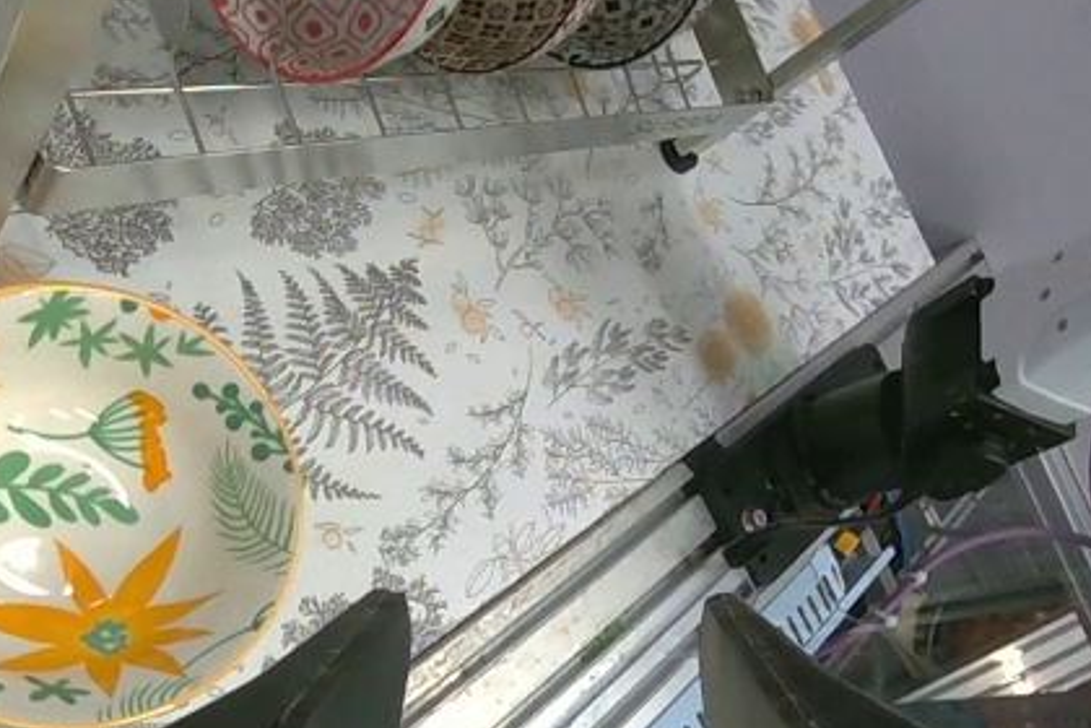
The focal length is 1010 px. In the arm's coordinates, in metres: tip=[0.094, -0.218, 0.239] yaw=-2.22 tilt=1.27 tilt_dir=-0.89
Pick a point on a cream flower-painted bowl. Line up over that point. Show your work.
Cream flower-painted bowl: pixel (63, 482)
Where the gripper would land: (112, 710)
Offset right in the picture ≈ -0.029 m
Offset up in the picture ≈ 0.066 m
Picture right, in the arm's axes = (cos(yaw), sin(yaw)) = (cos(-2.22), sin(-2.22)) = (-0.605, -0.797)
Picture up, in the arm's axes = (-sin(yaw), cos(yaw)) = (0.797, -0.605)
Move = offset right · picture right + offset up · picture up = -0.029 · (-0.605, -0.797) + 0.066 · (0.797, -0.605) = (0.070, -0.017) m
Target = tip + move = (0.094, -0.218) + (0.070, -0.017) = (0.164, -0.235) m
Length of the move = √(0.070² + (-0.017)²) = 0.072 m
Lined up before moving (within 0.02 m)? 0.072 ≥ 0.02, so no
